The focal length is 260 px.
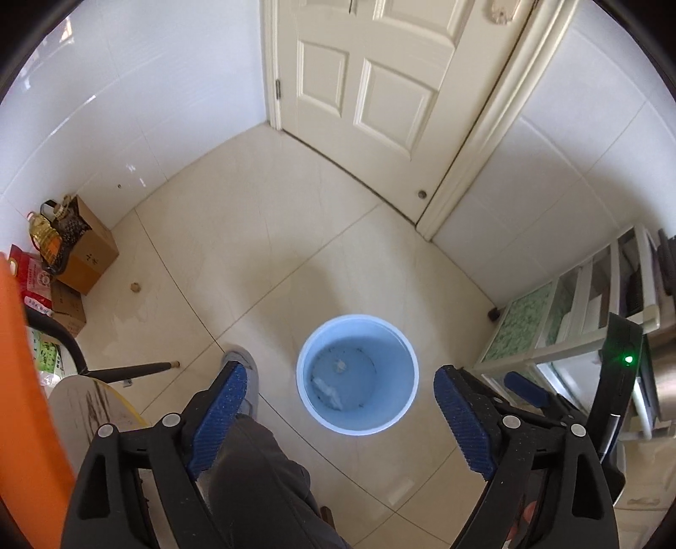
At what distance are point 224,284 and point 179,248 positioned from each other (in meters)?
0.192

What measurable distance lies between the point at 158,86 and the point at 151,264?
1.723 ft

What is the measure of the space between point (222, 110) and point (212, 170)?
0.688 ft

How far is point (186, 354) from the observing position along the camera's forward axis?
58.7 centimetres

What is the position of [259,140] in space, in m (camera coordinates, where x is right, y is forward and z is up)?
(-0.272, 0.820, 0.498)

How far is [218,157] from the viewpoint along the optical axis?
30.73 inches

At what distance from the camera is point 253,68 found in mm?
598

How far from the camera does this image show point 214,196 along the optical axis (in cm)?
73.1

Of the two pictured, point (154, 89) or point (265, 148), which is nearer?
point (154, 89)

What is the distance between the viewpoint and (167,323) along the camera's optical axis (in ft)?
1.986

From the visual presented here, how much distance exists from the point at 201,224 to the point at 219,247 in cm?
10.6

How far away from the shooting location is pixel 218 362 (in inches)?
23.36

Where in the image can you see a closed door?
(372, 85)

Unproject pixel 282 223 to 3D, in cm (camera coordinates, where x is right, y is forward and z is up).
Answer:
(-15.2, 72.1, 16.1)

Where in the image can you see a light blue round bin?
[357, 374]

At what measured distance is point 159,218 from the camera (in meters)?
0.692

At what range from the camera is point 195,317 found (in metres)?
0.619
